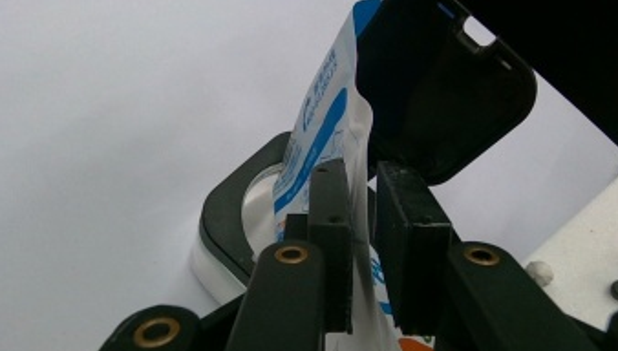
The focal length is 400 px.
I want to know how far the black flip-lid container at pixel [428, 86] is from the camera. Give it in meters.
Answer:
It's about 0.165 m away.
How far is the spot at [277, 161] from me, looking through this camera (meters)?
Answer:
Its depth is about 0.183 m.
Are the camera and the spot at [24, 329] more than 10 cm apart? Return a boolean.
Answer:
True
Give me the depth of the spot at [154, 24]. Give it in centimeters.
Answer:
Depth: 29.6 cm.
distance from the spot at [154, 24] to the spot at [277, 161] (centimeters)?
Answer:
Best guess: 18.2 cm.
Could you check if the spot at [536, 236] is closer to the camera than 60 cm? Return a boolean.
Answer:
True
